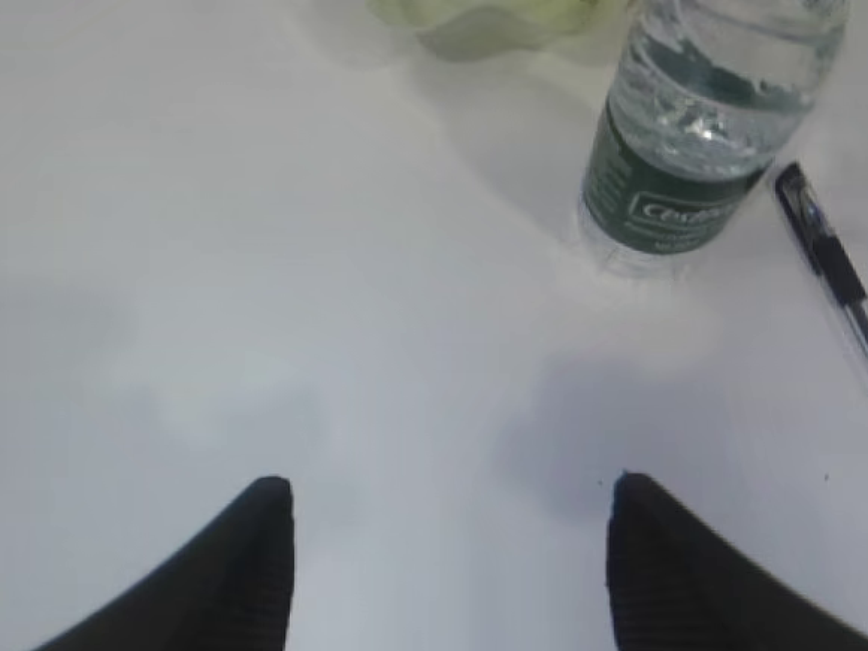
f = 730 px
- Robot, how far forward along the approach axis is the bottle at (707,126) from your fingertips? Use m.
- 0.122 m
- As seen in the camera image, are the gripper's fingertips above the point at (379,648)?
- yes
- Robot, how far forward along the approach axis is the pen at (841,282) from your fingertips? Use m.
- 0.190 m
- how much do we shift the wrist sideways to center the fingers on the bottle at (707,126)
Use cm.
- right 7.6 cm
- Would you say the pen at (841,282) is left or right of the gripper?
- right
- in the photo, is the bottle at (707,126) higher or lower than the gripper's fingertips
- higher
